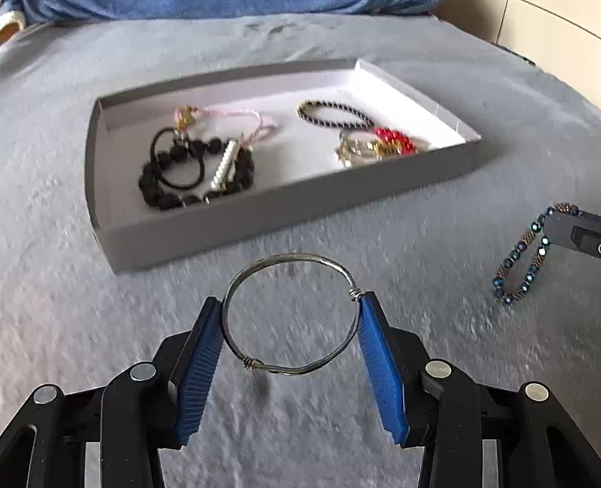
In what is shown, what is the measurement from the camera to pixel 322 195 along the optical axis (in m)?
0.206

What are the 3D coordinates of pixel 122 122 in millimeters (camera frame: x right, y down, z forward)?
(-168, -113, 282)

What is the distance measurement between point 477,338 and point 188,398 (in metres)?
0.154

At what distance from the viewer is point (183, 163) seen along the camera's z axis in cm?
25.0

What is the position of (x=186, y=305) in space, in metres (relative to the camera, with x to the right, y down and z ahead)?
(-0.059, 0.032, 0.171)

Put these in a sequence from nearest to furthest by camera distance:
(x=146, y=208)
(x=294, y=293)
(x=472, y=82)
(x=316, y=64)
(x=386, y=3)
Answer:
(x=294, y=293) < (x=146, y=208) < (x=316, y=64) < (x=472, y=82) < (x=386, y=3)

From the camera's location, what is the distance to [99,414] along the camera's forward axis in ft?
0.217

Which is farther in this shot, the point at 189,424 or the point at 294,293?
the point at 294,293

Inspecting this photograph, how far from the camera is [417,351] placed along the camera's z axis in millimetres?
88

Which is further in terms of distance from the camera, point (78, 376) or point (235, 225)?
point (235, 225)

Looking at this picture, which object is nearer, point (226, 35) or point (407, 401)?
point (407, 401)

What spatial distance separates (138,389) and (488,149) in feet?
1.199

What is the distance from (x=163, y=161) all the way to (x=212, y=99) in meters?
0.113

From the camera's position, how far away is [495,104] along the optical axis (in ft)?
1.377

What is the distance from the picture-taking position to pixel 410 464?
4.81 inches

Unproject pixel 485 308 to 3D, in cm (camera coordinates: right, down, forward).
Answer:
(10.9, 4.0, 18.2)

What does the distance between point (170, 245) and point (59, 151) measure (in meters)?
0.192

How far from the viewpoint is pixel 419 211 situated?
236mm

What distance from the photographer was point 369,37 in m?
0.605

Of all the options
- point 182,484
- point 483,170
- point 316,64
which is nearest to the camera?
point 182,484

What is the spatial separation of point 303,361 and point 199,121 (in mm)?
240

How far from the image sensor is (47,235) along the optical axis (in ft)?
0.623

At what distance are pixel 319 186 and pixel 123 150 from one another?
0.178 m
